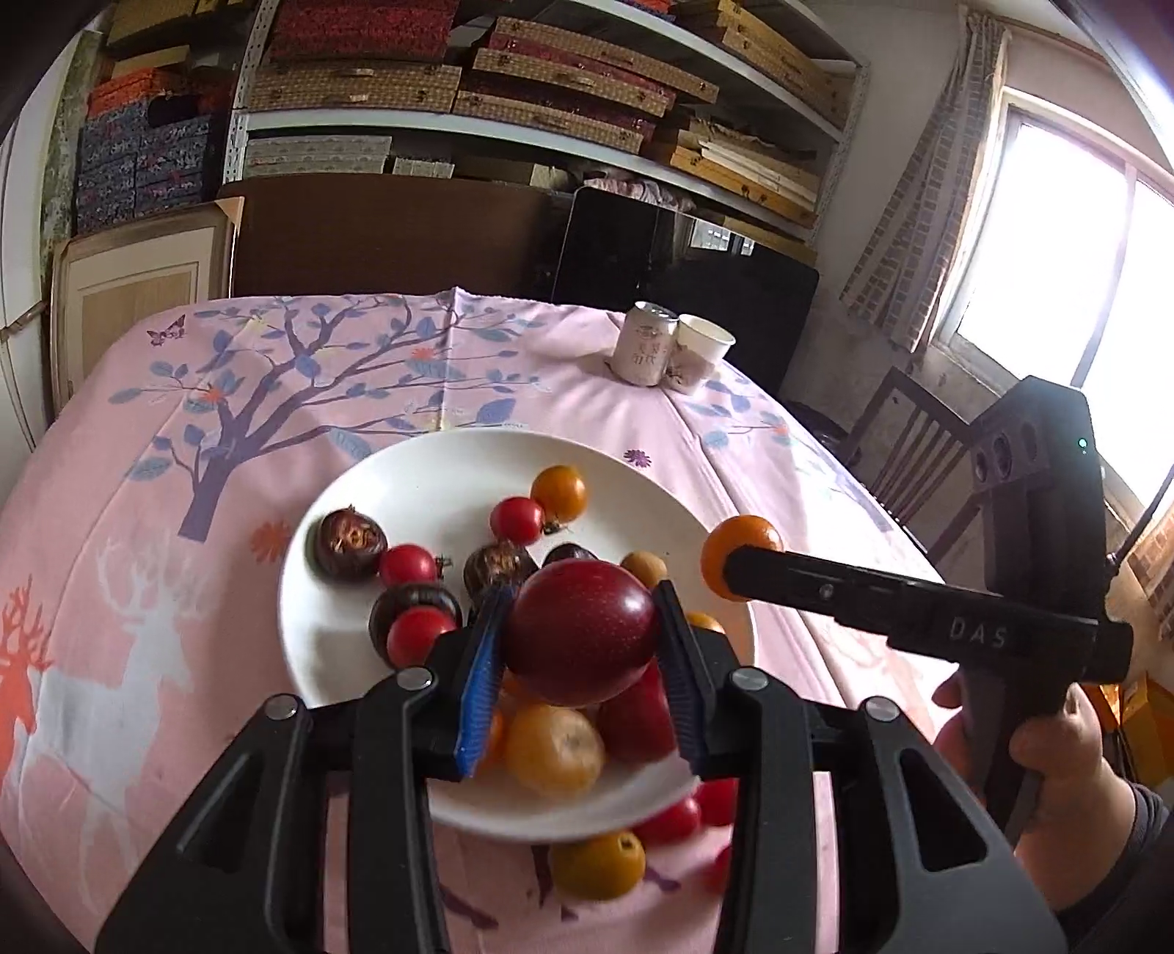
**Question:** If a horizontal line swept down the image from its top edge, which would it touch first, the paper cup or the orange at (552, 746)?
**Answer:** the paper cup

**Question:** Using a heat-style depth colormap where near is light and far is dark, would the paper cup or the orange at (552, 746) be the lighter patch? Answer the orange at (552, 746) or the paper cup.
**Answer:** the orange

